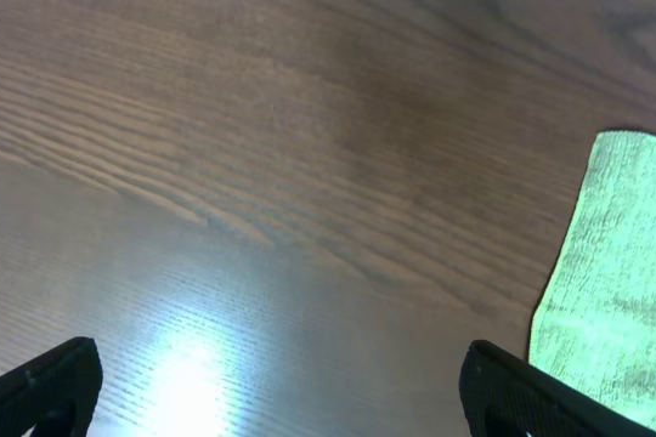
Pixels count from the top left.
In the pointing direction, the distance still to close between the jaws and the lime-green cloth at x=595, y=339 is 16.2 centimeters.
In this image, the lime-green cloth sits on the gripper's right.
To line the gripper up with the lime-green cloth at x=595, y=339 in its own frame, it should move 25.1 centimeters right and 14.6 centimeters down.
